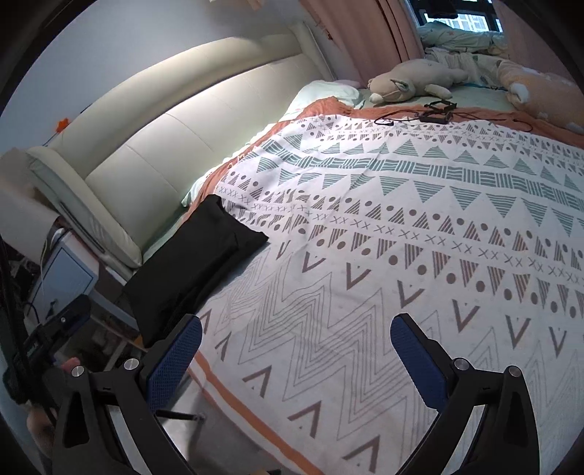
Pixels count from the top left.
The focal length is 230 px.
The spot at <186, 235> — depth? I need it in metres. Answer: 0.530 metres
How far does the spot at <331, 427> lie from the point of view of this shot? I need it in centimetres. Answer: 18.3 centimetres
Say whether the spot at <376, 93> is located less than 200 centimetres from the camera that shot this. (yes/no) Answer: yes
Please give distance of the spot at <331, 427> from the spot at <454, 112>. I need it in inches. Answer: 33.3 inches
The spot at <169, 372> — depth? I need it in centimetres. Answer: 7.1 centimetres
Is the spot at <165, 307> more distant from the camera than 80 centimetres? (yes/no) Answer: no
